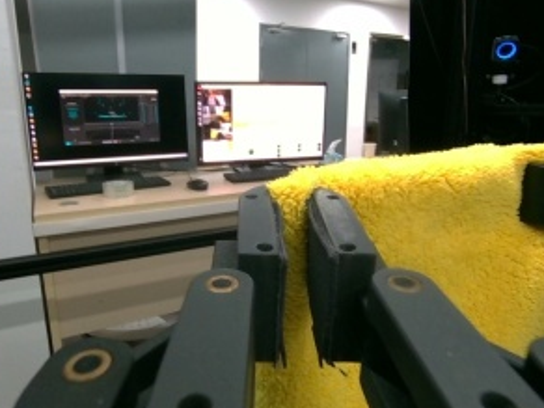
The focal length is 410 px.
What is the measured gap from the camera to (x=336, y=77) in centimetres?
563.3

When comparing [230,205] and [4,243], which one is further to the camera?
[230,205]

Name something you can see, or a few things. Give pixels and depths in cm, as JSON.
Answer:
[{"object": "yellow towel", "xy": [429, 233], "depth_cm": 14.8}]

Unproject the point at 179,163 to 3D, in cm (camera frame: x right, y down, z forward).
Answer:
(-41.3, -18.3, 178.2)

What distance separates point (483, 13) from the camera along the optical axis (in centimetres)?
136.5

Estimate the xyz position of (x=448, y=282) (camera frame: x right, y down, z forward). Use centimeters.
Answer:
(6.6, 2.9, 15.6)

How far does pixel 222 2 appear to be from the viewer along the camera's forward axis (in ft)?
14.967

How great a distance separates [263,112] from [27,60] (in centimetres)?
99.5

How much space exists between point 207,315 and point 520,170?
5.86 inches

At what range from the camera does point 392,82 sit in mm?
6215

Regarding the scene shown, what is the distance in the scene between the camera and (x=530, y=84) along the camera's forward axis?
54.49 inches

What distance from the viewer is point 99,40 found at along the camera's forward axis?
1.666 m

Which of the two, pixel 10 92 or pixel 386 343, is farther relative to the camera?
pixel 10 92

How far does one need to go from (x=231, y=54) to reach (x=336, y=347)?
16.544 feet

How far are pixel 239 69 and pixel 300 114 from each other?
3260 mm

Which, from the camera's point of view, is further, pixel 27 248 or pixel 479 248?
pixel 27 248

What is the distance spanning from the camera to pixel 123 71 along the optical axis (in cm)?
173.9

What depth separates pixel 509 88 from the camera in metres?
1.436
